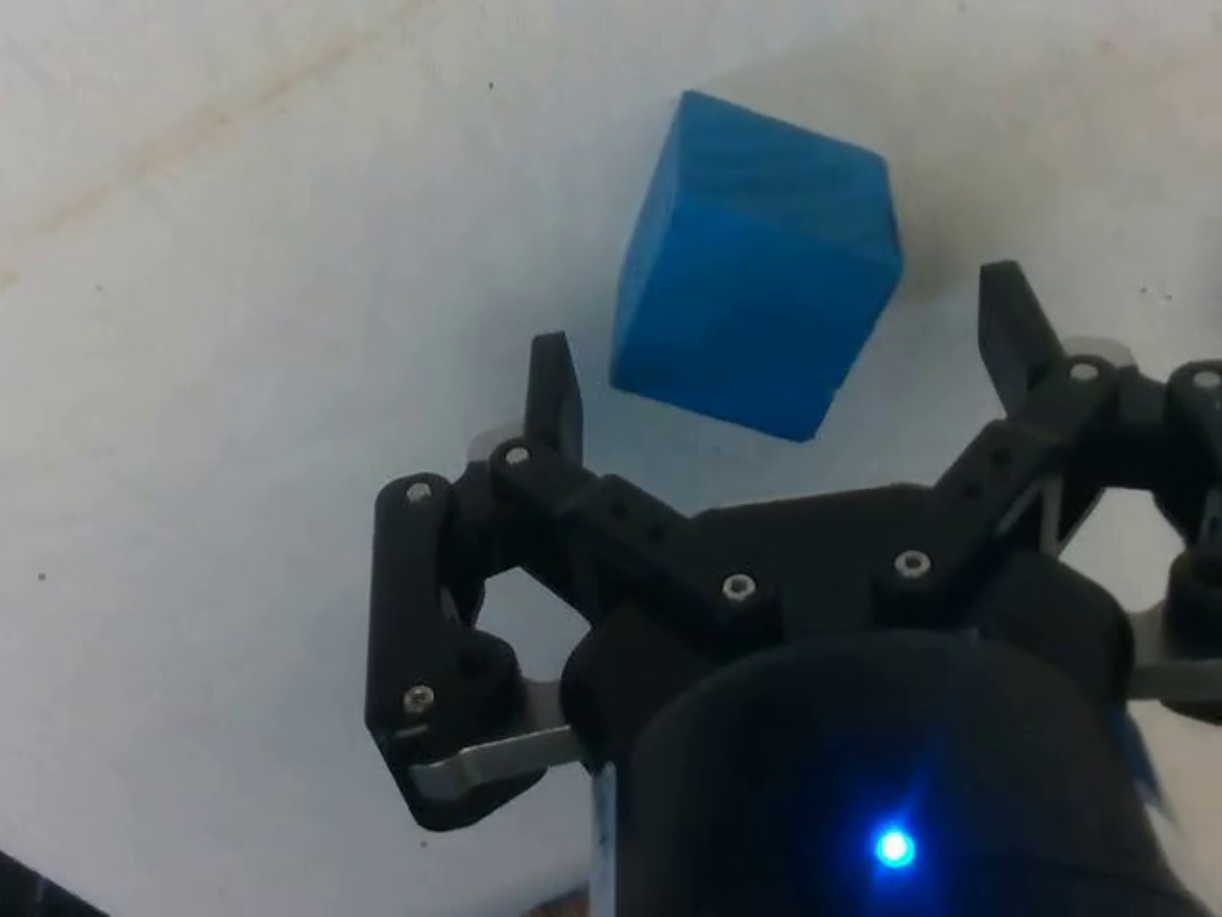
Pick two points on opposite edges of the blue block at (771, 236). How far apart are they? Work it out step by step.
True size ≈ 6.8 cm
Edges: (710, 416), (808, 131)
Size in pixels = √((808 - 710)² + (416 - 131)²) = 301 px
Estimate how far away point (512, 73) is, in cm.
26.3
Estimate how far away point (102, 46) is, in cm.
26.7
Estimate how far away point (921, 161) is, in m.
0.269
